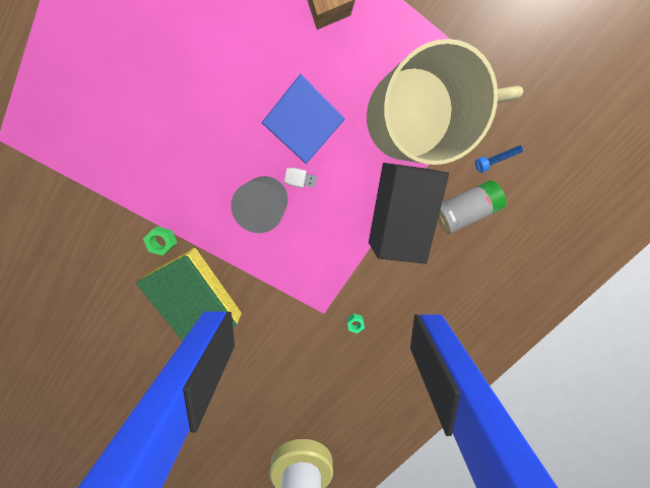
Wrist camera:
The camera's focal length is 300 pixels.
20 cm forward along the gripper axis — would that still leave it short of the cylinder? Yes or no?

no

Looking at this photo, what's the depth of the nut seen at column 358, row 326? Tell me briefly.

That's 36.9 cm.

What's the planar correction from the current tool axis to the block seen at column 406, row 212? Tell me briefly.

7.6 cm to the right and 0.9 cm up.

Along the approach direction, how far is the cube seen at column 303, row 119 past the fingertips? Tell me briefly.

16.9 cm from the fingertips.

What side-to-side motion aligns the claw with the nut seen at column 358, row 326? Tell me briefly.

4.1 cm to the right, approximately.

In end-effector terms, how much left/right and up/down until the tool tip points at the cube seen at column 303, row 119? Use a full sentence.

The offset is 1.8 cm to the left and 8.8 cm up.

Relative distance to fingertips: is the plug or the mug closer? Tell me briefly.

The plug is the nearer one.

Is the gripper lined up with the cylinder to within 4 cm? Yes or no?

no

